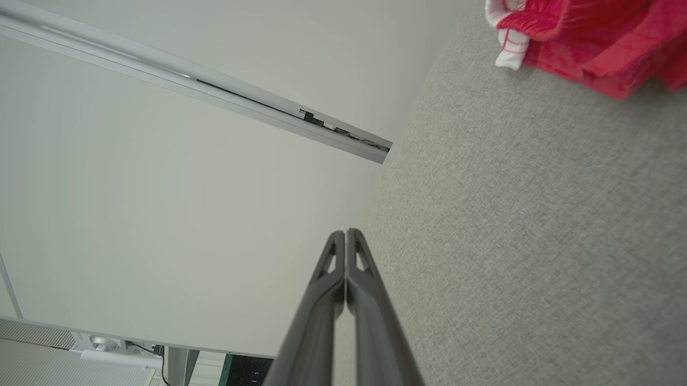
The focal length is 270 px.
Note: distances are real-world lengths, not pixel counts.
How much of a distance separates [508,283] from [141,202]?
0.84 meters

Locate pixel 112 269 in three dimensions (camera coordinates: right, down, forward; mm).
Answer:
(-698, 171, 783)

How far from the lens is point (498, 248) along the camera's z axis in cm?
16.1

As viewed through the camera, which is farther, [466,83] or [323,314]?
[466,83]

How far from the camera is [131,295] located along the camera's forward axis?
0.83m

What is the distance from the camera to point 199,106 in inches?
23.94

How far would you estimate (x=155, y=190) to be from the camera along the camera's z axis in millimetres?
687

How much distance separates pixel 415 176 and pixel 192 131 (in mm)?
582

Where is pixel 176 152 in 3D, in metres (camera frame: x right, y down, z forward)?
(-0.411, -0.152, 0.650)

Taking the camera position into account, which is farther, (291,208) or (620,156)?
(291,208)

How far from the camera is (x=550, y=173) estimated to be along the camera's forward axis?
0.477 feet

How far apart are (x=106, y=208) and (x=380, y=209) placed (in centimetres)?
77.3

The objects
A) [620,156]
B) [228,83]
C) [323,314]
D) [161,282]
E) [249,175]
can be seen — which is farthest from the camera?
[161,282]

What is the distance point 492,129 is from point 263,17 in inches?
22.15

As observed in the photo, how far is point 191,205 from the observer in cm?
71.9

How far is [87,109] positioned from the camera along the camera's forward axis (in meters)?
0.57

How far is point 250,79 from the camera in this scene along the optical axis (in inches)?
23.51

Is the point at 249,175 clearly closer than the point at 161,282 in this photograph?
Yes

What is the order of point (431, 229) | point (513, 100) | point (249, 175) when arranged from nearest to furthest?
point (513, 100)
point (431, 229)
point (249, 175)

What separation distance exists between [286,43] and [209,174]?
0.37m

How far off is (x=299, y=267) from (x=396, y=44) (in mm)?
668

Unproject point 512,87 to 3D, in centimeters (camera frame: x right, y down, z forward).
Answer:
(12.3, -9.2, 18.9)

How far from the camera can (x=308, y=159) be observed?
700 mm
